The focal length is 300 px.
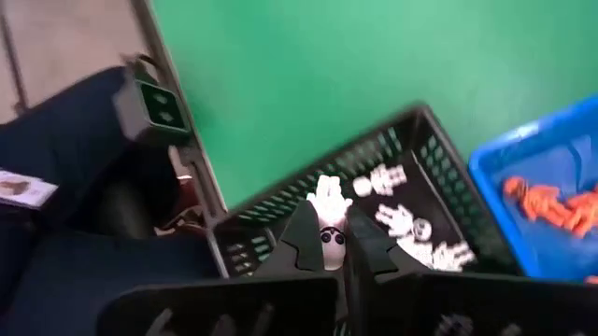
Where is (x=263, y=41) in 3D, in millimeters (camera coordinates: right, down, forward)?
(-32, -110, 259)

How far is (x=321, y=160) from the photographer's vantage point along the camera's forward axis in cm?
17.2

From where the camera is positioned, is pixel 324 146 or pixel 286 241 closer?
pixel 286 241

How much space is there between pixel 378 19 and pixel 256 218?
169 mm

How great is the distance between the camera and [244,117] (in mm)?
258

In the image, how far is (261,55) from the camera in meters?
0.26

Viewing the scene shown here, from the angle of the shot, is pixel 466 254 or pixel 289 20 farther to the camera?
pixel 289 20

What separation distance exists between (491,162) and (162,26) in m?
0.32

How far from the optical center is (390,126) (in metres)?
0.16

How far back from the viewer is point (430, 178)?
0.636 feet

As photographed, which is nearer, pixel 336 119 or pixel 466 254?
pixel 466 254

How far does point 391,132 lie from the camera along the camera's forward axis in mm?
170

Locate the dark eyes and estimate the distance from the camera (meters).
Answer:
(329, 237), 0.095 meters

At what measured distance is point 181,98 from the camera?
28.6cm

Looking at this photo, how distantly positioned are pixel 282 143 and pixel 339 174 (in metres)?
0.06

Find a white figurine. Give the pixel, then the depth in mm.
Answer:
(326,202), 104 mm

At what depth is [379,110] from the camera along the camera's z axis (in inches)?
8.36

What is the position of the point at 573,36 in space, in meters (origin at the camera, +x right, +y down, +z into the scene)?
(0.159, -0.077, 0.175)

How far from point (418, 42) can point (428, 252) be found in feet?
0.46
